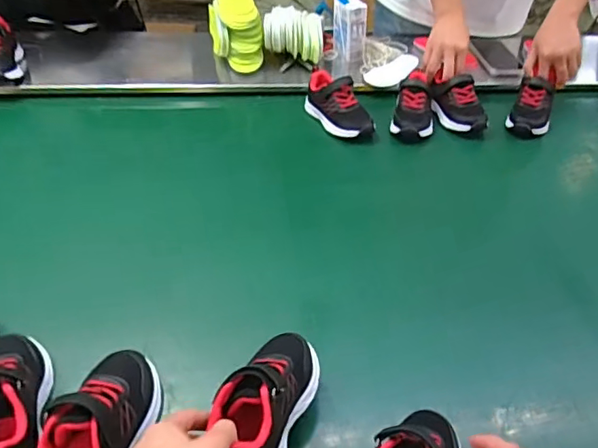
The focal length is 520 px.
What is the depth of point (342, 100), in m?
0.900
